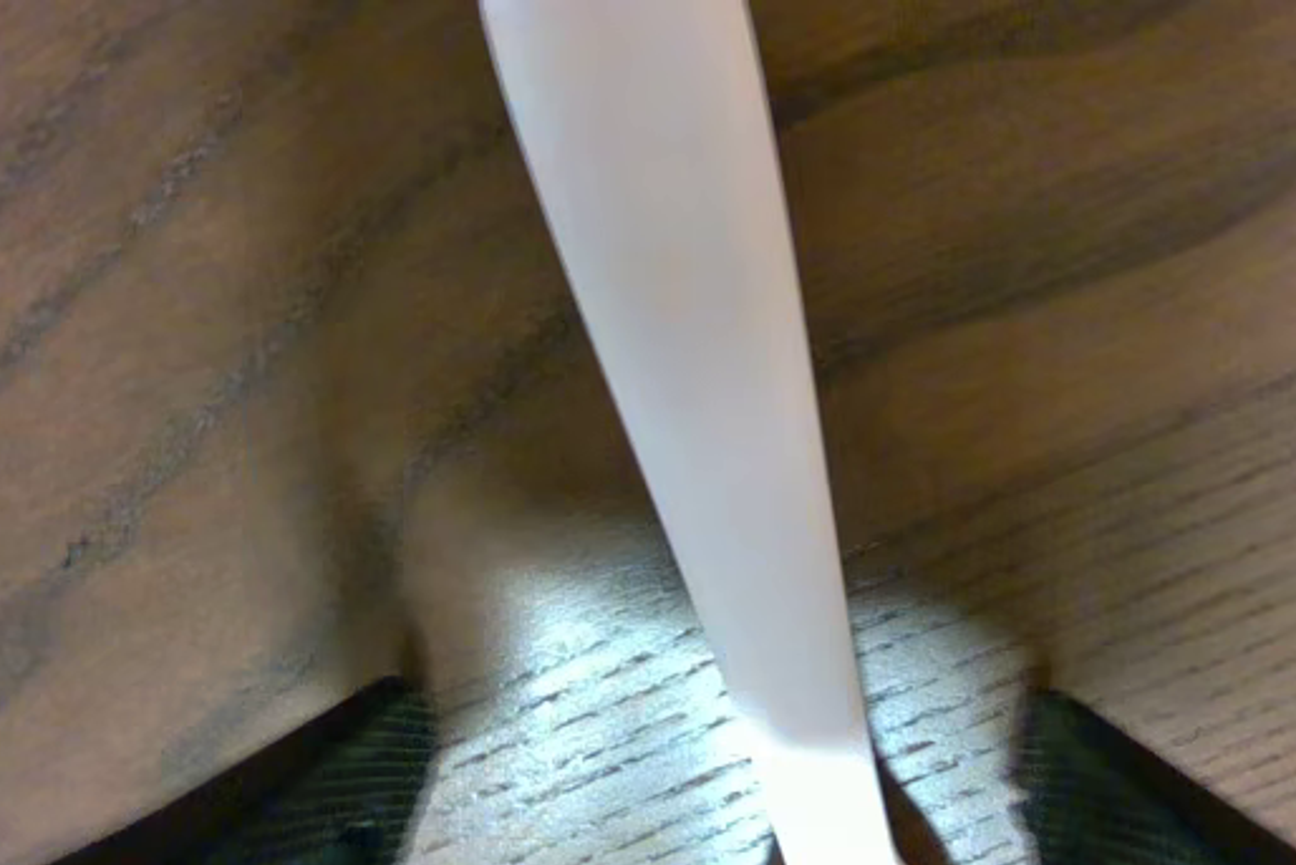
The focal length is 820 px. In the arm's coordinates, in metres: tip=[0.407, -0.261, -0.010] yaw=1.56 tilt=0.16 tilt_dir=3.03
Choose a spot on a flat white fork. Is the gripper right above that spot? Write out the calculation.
Flat white fork: pixel (676, 379)
Where the gripper would land: (716, 738)
Error right in the image ≈ -0.004 m
Error up in the image ≈ 0.044 m
Image right, in the arm's axes = (cos(yaw), sin(yaw)) = (cos(1.56), sin(1.56)) = (0.011, 1.000)
Image up, in the arm's axes = (-sin(yaw), cos(yaw)) = (-1.000, 0.011)
Move = error right · image right + error up · image up = -0.004 · (0.011, 1.000) + 0.044 · (-1.000, 0.011) = (-0.044, -0.004) m
Goal = tip + move = (0.407, -0.261) + (-0.044, -0.004) = (0.363, -0.265) m
Length of the move = √((-0.044)² + (-0.004)²) = 0.044 m
Lined up (within 0.02 m)? 0.044 ≥ 0.02, so no
